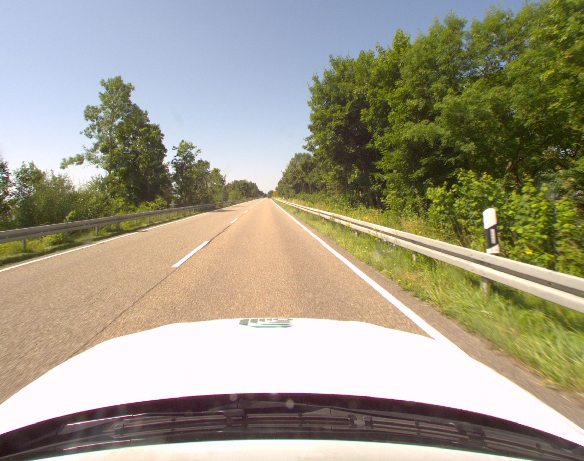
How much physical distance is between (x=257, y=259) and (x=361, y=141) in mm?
19437

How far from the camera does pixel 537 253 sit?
6.35m

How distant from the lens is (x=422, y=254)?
20.2 feet

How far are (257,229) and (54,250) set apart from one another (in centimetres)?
797

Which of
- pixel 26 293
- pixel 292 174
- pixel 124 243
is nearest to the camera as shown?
pixel 26 293

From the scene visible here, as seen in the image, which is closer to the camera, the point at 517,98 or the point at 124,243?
the point at 124,243

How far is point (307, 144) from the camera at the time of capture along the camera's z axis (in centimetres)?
2747

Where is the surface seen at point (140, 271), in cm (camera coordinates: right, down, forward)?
(-315, 84, 665)

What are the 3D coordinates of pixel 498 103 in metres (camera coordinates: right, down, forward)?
(8.69, -5.38, 14.29)

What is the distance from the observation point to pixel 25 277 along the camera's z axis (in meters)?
6.24

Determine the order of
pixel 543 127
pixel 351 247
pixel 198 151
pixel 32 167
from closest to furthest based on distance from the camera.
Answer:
pixel 351 247 → pixel 543 127 → pixel 32 167 → pixel 198 151

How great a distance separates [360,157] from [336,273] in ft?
65.2

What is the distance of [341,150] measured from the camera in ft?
89.2

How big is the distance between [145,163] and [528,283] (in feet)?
130

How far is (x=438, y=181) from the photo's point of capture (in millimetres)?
16690

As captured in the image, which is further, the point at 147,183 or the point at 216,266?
the point at 147,183

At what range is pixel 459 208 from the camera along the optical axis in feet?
28.0

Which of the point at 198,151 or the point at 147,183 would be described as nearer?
the point at 147,183

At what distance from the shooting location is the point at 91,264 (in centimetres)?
750

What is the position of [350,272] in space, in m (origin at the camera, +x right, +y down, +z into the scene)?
(1.10, 0.78, 6.68)

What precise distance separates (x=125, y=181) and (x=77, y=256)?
30.2m

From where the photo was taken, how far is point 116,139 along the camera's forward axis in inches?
1484

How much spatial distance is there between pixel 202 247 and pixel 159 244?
1.89 meters
